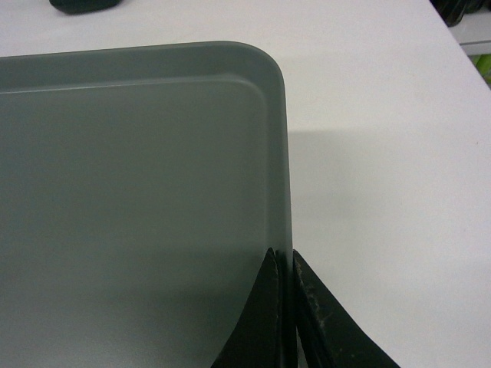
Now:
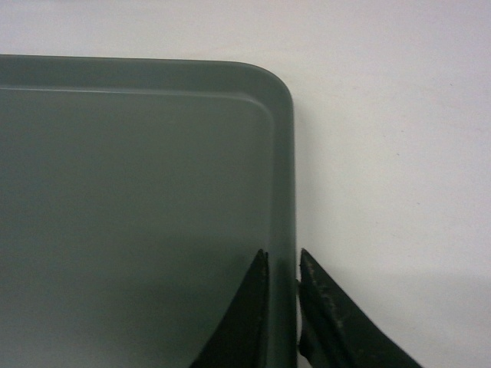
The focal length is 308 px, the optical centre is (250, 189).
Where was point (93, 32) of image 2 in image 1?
[113, 45]
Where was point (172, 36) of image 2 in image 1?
[163, 39]
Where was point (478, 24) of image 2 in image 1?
out of view
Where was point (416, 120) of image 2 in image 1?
[305, 63]
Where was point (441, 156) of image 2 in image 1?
[316, 78]
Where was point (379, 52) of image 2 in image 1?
[288, 27]
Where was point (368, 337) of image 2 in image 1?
on the gripper
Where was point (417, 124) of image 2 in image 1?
[306, 65]
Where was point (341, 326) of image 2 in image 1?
on the gripper
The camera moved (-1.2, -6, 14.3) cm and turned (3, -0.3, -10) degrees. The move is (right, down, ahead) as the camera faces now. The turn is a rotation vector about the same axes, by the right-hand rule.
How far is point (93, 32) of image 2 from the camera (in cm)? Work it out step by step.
In image 1: (113, 45)
Lens distortion: small
Corrected for the turn = (113, 45) rotated by (-3, 0.3, 10) degrees = (143, 44)
Disparity in x = 143 - 93 = 50 px
Pixels from centre = 143 - 250 = -107 px
Depth = (focal length * move right - pixels from centre * move ahead) / disparity = (308 * (-1.2) - (-107) * 14.3) / 50 = (-369.6 - (-1530.1)) / 50 = 1160.5 / 50 = 23.2 cm
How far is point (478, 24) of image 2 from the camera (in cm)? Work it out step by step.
In image 1: out of view, so can't triangulate
Estimated depth ≈ 21.5 cm
